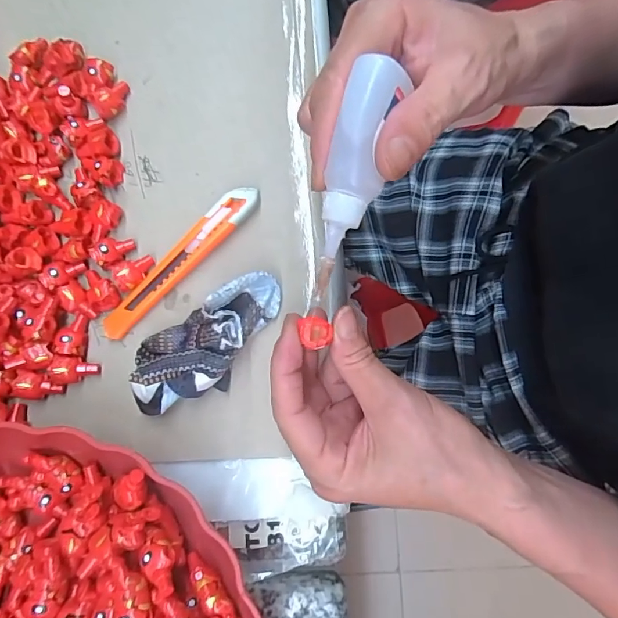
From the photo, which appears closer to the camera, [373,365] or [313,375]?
[373,365]

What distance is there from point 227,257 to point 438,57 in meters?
0.156

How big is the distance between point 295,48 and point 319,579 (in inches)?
12.73

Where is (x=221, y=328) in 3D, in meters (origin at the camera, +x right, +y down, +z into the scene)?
(-0.046, 0.010, 0.239)

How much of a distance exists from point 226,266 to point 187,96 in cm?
11.5

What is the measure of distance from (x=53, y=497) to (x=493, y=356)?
34.4cm

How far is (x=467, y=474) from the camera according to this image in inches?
7.87

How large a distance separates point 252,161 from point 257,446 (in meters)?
0.175

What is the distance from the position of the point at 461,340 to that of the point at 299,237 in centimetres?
20.1

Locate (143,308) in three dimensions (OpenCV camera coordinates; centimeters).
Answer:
(-9.8, 0.0, 26.9)

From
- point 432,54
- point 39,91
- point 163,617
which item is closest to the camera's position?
point 432,54

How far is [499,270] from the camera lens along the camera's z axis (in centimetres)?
37.9

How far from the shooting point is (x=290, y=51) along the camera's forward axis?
29.4 centimetres

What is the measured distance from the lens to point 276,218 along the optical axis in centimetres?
27.8

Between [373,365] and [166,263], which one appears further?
[166,263]

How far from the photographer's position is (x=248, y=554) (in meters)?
0.256

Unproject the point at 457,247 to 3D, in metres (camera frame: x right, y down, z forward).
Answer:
(0.136, -0.056, 0.412)

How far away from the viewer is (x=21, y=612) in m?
0.219

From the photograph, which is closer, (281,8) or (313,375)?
(313,375)

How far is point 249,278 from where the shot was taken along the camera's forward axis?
248mm

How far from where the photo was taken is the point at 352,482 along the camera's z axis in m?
0.203

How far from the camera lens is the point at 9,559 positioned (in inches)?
9.37

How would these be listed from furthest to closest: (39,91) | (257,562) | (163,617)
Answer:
1. (39,91)
2. (257,562)
3. (163,617)
